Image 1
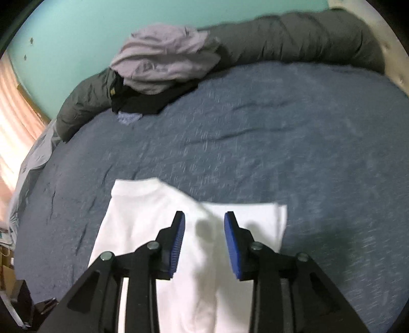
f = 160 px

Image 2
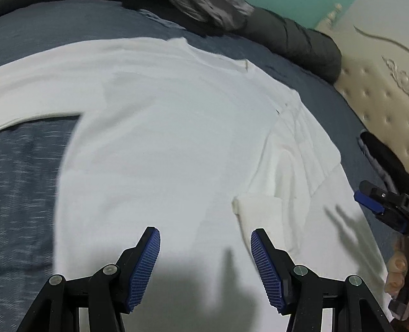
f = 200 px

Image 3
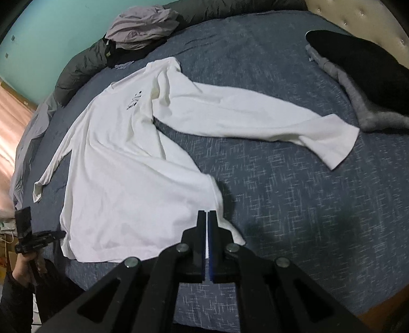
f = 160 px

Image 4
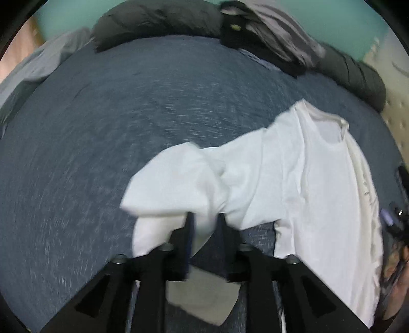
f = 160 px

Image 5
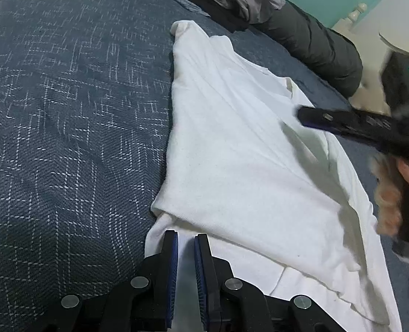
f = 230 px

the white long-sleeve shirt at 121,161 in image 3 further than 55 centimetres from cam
No
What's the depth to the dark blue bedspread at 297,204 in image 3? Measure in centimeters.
Maybe 17.8 centimetres.
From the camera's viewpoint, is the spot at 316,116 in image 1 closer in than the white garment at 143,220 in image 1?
No
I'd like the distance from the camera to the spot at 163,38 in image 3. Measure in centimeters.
61.9 centimetres from the camera.
